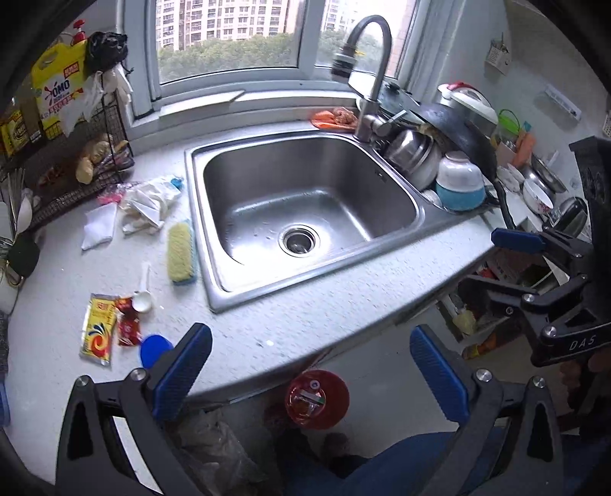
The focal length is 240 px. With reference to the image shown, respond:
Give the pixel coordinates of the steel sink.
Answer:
(214, 267)

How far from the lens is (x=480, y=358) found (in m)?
0.871

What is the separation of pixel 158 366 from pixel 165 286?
0.765 feet

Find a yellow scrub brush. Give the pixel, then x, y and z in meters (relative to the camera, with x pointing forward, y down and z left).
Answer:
(181, 248), at (0.268, -0.009, 0.164)

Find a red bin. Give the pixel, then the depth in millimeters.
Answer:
[317, 399], 775 millimeters

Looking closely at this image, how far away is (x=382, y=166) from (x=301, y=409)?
2.805 feet

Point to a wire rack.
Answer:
(72,159)

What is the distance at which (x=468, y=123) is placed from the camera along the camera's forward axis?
0.371 meters

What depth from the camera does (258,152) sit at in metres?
0.503

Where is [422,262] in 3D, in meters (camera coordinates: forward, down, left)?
(0.336, 0.011, -0.177)

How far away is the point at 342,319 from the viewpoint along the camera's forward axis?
26.9cm

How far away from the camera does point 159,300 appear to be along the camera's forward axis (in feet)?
0.813

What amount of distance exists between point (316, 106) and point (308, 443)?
3.746ft

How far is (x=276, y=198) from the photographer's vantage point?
627 mm

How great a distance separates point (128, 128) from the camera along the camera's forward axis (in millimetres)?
365

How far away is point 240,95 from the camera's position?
1.592ft

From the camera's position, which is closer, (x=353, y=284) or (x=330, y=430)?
(x=353, y=284)

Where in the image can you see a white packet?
(100,227)

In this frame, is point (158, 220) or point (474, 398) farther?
point (158, 220)

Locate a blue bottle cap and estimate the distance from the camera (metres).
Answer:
(155, 349), 0.197 metres

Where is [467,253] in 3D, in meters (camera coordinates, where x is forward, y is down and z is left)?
(0.368, -0.005, -0.301)

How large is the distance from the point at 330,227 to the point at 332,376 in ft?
1.589

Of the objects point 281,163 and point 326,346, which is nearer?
point 326,346
